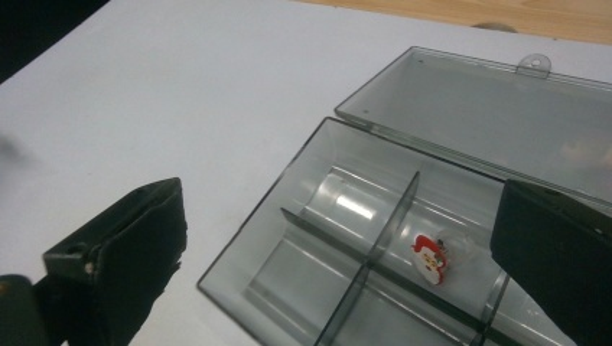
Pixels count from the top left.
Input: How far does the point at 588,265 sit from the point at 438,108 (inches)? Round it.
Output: 7
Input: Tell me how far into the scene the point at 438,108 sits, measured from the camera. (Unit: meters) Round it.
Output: 0.23
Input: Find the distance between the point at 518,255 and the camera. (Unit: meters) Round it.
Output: 0.08
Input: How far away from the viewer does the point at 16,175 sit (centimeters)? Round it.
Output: 32
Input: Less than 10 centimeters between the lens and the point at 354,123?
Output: no
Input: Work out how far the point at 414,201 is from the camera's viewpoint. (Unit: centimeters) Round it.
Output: 20
